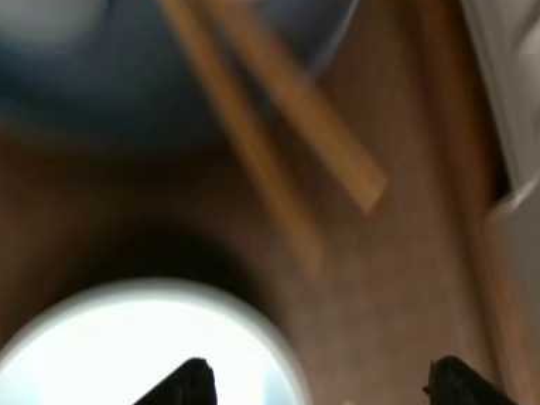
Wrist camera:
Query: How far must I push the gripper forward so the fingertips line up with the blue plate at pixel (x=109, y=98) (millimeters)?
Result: 138 mm
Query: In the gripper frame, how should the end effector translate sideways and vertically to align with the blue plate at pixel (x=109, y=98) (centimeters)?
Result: 9.4 cm to the left and 3.0 cm up
